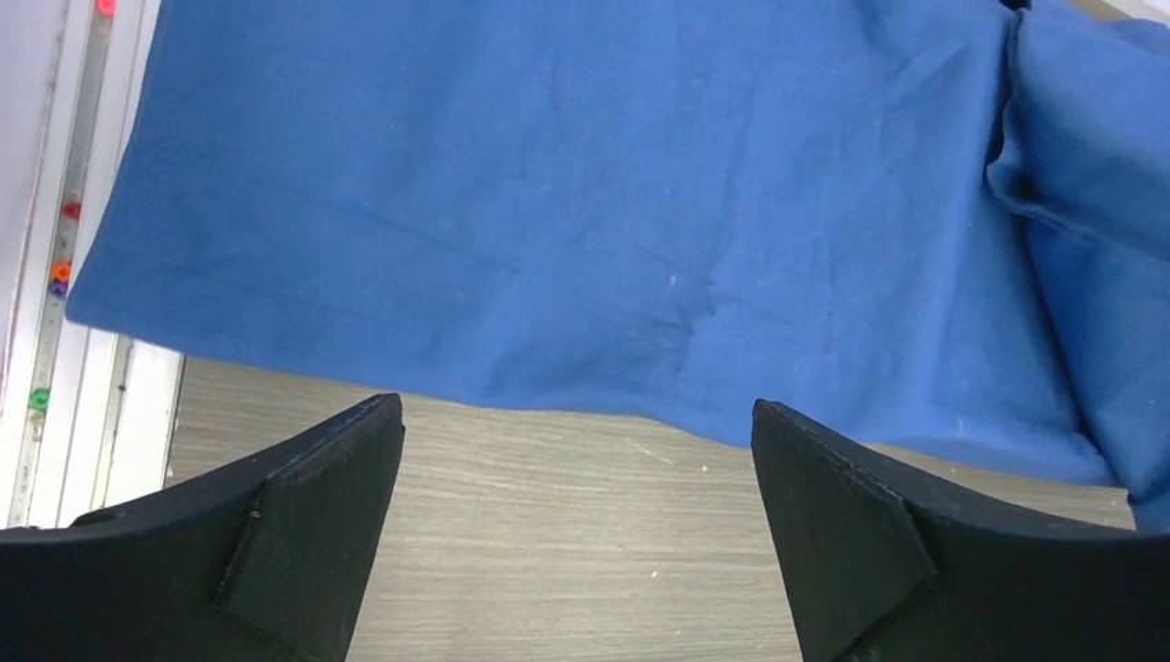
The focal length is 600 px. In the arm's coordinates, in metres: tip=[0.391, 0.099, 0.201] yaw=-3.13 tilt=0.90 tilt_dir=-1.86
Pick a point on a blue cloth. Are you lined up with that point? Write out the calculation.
Blue cloth: pixel (651, 207)
Where the gripper would land if it went straight down: (464, 362)
Offset right in the image ≈ 0.106 m
Offset up in the image ≈ 0.086 m
Image right, in the arm's axes = (cos(yaw), sin(yaw)) = (cos(-3.13), sin(-3.13)) = (-1.000, -0.012)
Image up, in the arm's axes = (-sin(yaw), cos(yaw)) = (0.012, -1.000)
Move = offset right × image right + offset up × image up = 0.106 × (-1.000, -0.012) + 0.086 × (0.012, -1.000) = (-0.105, -0.087) m
Goal = tip + move = (0.391, 0.099) + (-0.105, -0.087) = (0.286, 0.012) m
Distance to move = √((-0.105)² + (-0.087)²) = 0.136 m
Lined up (within 0.02 m)? 0.136 ≥ 0.02, so no
